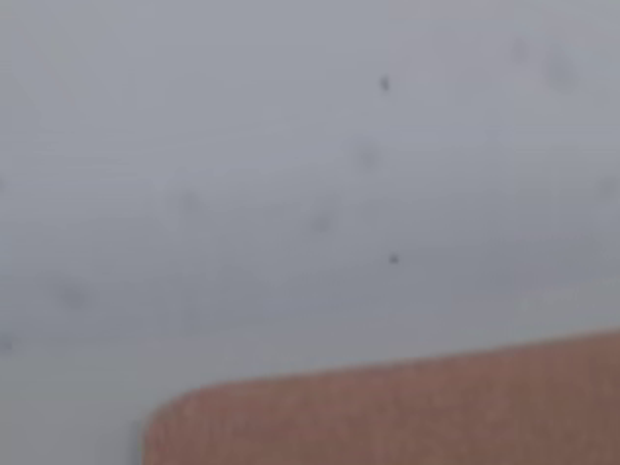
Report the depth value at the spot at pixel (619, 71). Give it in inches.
29.0
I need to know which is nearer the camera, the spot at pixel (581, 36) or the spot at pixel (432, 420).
spot at pixel (432, 420)
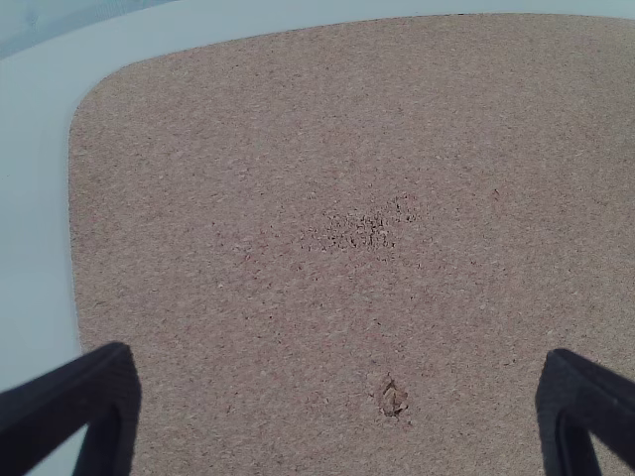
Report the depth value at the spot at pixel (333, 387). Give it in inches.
8.0
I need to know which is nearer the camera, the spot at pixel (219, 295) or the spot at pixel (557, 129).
spot at pixel (219, 295)
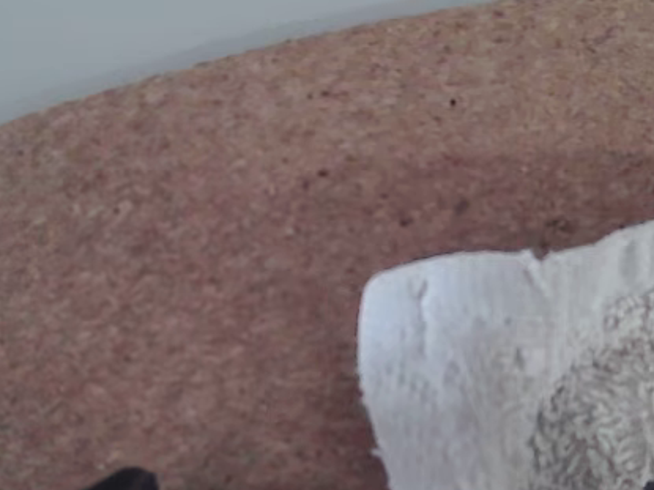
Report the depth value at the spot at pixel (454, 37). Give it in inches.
4.5
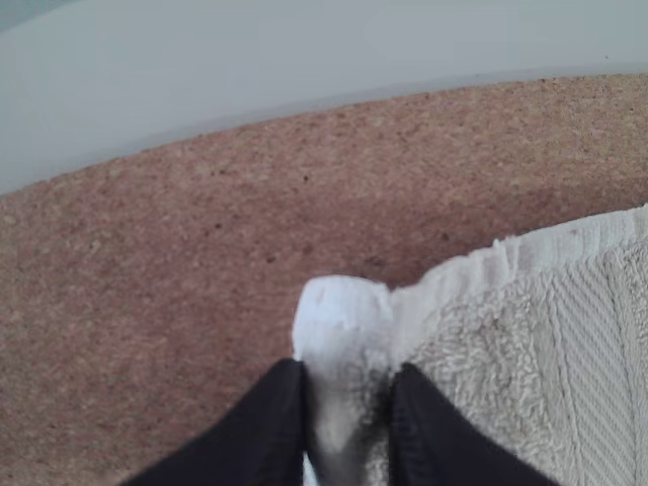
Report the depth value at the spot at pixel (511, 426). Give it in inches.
4.5
